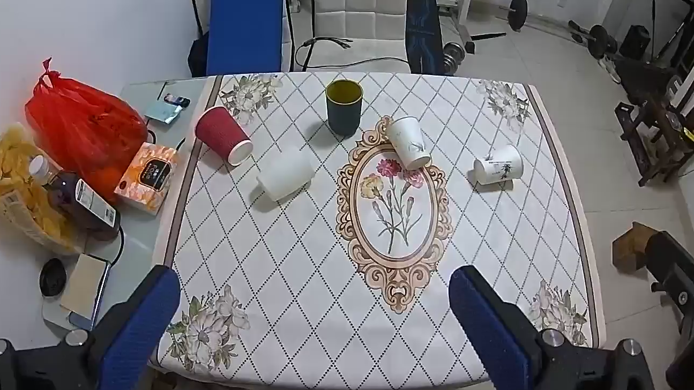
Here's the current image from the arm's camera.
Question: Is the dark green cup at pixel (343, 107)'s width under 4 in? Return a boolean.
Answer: true

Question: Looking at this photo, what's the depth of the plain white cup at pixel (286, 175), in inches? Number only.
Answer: 23.4

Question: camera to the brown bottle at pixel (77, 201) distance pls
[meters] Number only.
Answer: 0.483

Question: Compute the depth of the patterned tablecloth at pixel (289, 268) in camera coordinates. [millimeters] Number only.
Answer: 560

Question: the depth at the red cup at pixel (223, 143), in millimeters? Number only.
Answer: 641

